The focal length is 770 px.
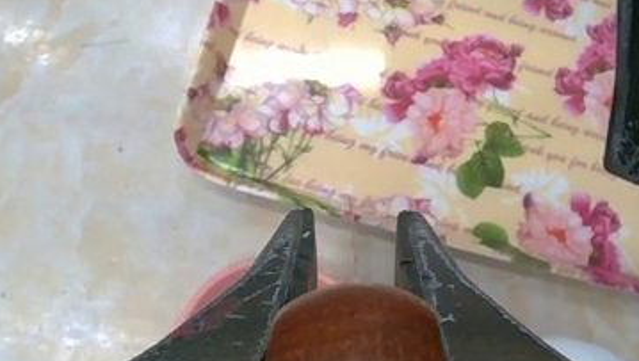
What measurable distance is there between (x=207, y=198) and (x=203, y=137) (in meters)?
0.025

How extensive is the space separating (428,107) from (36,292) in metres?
0.173

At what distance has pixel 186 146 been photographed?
30.8 centimetres

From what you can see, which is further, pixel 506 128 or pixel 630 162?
pixel 506 128

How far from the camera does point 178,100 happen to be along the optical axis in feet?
1.085

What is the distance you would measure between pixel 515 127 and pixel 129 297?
174mm

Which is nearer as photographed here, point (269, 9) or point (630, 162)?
point (630, 162)

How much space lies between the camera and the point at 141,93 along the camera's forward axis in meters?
0.331

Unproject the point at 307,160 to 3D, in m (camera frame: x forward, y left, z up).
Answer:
(0.322, 0.005, 0.009)

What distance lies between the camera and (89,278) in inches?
12.12

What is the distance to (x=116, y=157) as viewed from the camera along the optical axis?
0.322 metres

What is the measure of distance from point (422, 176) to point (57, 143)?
15.1 centimetres

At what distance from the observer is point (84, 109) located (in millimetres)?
328

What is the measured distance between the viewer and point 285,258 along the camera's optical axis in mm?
129

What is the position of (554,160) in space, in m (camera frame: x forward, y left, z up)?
(0.327, -0.102, 0.009)

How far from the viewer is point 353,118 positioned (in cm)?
32.9

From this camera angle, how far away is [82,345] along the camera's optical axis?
300mm

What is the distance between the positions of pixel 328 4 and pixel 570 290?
16.3 cm

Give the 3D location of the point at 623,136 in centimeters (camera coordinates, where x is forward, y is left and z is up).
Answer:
(18.3, -7.5, 1.1)

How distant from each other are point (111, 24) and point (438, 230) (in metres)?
0.167

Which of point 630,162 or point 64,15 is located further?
point 64,15
